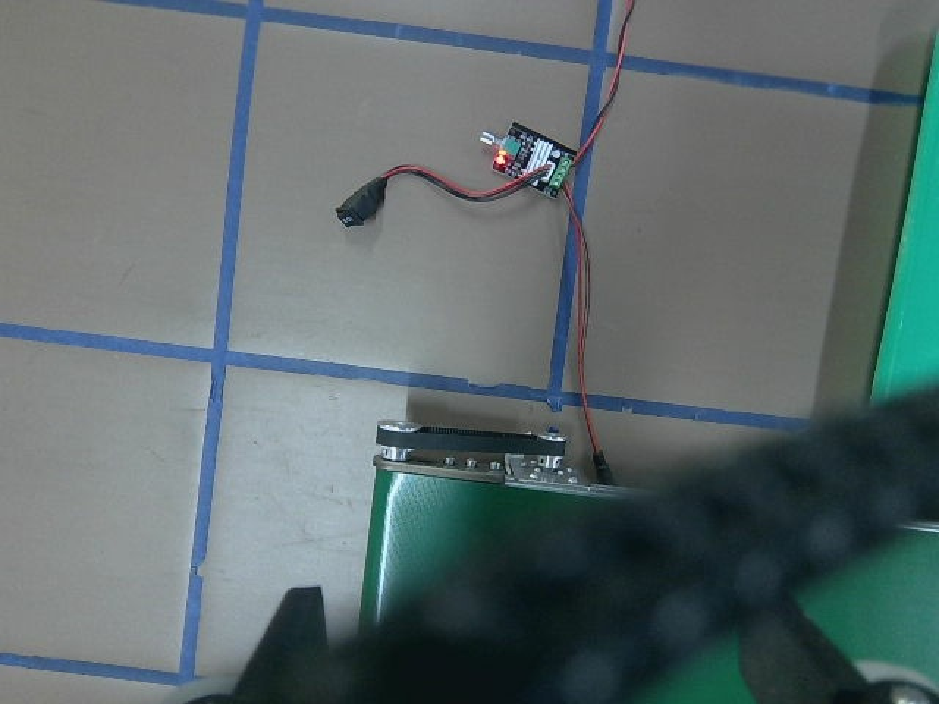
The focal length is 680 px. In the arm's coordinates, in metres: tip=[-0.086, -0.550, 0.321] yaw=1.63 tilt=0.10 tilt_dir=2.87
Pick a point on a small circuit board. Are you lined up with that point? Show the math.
Small circuit board: pixel (523, 150)
Going straight down, the gripper lands at: (526, 598)
Offset right in the picture ≈ 0.033 m
Offset up in the picture ≈ 0.192 m
Picture right, in the arm's axes = (cos(yaw), sin(yaw)) = (cos(1.63), sin(1.63)) = (-0.059, 0.998)
Picture up, in the arm's axes = (-sin(yaw), cos(yaw)) = (-0.998, -0.059)
Move = offset right × picture right + offset up × picture up = 0.033 × (-0.059, 0.998) + 0.192 × (-0.998, -0.059) = (-0.194, 0.022) m
Target = tip + move = (-0.086, -0.550) + (-0.194, 0.022) = (-0.280, -0.528) m
Distance to move = √((-0.194)² + 0.022²) = 0.195 m
Lined up (within 0.02 m)? 0.195 ≥ 0.02, so no
